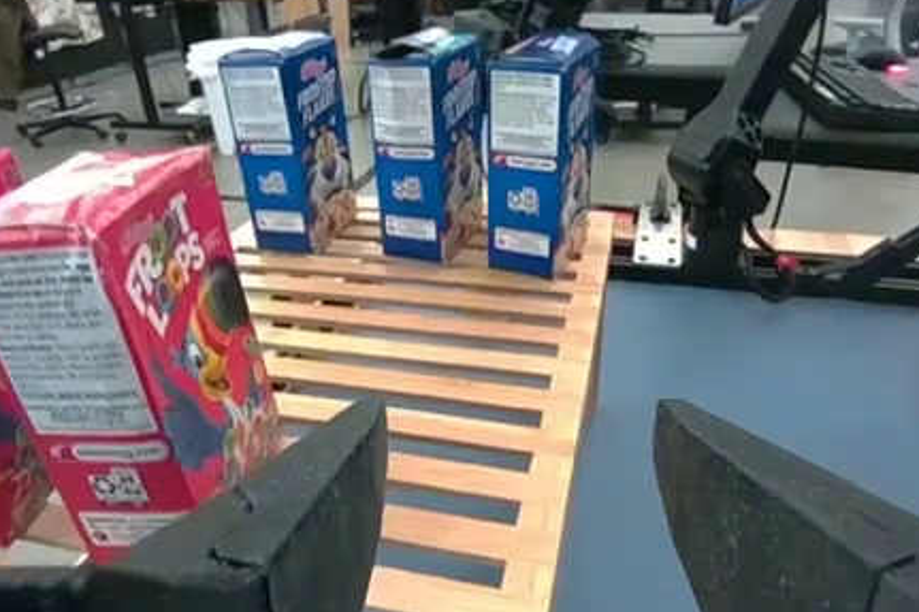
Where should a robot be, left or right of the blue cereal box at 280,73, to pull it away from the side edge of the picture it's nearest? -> Right.
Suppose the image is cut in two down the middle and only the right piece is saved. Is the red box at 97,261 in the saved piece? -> No.
